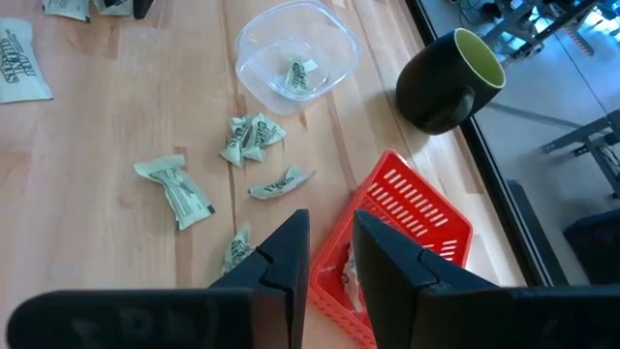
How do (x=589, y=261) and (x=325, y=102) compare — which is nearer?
(x=325, y=102)

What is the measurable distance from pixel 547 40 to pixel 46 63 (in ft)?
16.019

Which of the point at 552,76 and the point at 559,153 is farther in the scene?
the point at 552,76

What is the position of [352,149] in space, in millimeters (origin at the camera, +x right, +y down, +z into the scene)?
(48, -25, 349)

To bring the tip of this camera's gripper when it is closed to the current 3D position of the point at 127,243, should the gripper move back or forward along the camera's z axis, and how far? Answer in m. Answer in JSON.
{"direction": "forward", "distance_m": 0.101}

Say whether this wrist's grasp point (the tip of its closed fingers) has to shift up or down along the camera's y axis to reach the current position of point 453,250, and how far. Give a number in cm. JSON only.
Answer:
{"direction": "down", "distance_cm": 5.3}

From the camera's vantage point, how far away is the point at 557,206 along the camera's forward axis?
227.4 cm

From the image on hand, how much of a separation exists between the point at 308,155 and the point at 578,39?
14.868ft

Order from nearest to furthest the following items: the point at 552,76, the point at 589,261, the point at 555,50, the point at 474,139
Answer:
the point at 474,139, the point at 589,261, the point at 552,76, the point at 555,50

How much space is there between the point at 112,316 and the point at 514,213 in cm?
47.7

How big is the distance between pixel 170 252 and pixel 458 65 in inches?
13.08

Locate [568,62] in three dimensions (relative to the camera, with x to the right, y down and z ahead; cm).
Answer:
(302.9, -127.7, 364.1)

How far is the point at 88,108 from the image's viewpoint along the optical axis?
0.776ft

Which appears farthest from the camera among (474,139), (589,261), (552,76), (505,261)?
(552,76)

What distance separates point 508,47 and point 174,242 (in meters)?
3.833

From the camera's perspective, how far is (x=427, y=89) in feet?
1.209

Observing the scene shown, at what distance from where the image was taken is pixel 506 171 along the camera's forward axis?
2.174 m

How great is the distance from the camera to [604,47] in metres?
3.393

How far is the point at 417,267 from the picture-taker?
0.226 feet

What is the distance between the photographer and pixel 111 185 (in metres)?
0.221

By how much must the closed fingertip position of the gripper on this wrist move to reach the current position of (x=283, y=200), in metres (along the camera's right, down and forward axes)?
(-0.032, 0.006, 0.171)

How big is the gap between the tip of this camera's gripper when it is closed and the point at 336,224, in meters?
0.171

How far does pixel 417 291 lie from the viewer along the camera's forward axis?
0.064 meters

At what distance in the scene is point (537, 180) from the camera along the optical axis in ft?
7.576

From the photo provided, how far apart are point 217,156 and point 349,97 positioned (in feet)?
0.621

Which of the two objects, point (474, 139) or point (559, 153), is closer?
point (474, 139)

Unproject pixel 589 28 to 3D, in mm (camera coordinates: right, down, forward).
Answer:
(3110, -1585, 3462)
